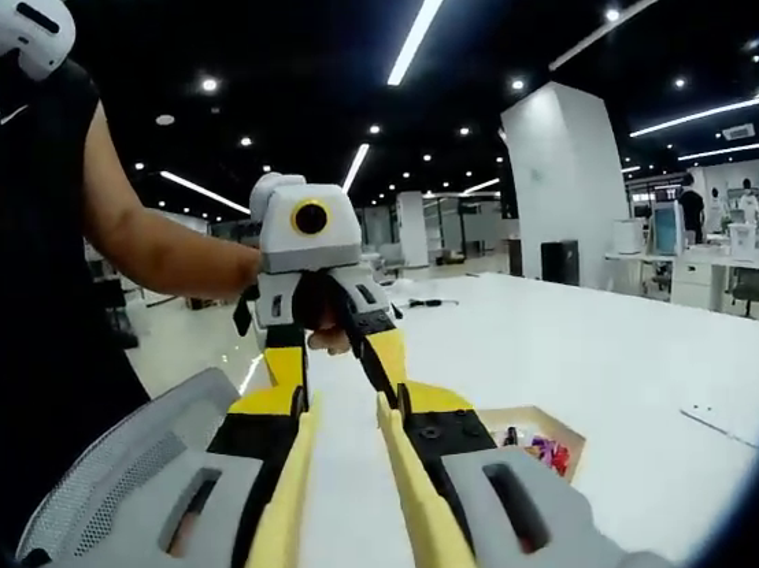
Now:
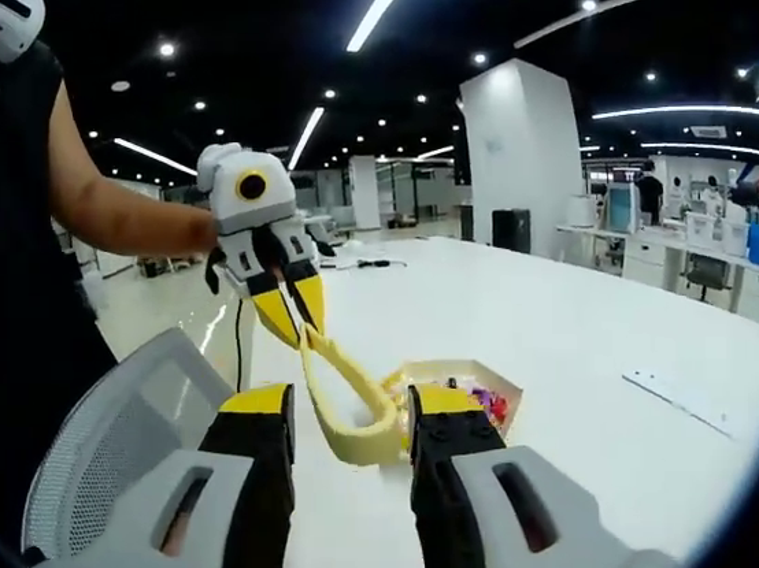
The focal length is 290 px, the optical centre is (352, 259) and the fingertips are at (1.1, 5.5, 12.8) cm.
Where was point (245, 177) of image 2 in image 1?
[303, 206]
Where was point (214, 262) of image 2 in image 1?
[249, 298]
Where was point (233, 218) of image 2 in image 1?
[287, 254]
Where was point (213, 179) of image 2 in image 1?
[266, 207]
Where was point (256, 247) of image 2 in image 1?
[305, 287]
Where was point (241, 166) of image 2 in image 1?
[299, 194]
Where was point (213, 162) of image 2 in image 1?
[268, 189]
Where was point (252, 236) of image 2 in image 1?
[302, 277]
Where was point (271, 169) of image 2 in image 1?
[335, 199]
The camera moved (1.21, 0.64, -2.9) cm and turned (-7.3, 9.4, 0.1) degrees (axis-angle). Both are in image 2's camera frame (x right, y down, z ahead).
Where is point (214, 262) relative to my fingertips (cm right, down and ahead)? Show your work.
Same point in image 1: (249, 298)
Lens distortion: too large to triangulate
Estimated depth ≈ 24.8 cm
Right of the camera ≈ -12.8 cm
Down from the camera ≈ 0.3 cm
From the fingertips = (right, down, depth) − fingertips = (-12.8, 0.3, 24.8) − (1.1, 5.5, 12.8) = (-13.9, -5.2, 12.0) cm
Between the fingers? no
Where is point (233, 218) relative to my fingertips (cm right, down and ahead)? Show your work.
Same point in image 1: (287, 254)
Lens distortion: small
With the camera's turn undone = (287, 254) rotated by (7.3, -9.4, -0.1) degrees = (234, 216)
Shift in y = 216 − 218 = -2 px, too small to triangulate
Estimated depth ≈ 24.2 cm
Right of the camera ≈ -10.6 cm
Down from the camera ≈ -3.7 cm
From the fingertips = (right, down, depth) − fingertips = (-10.6, -3.7, 24.2) − (1.1, 5.5, 12.8) = (-11.7, -9.2, 11.4) cm
Between the fingers? no
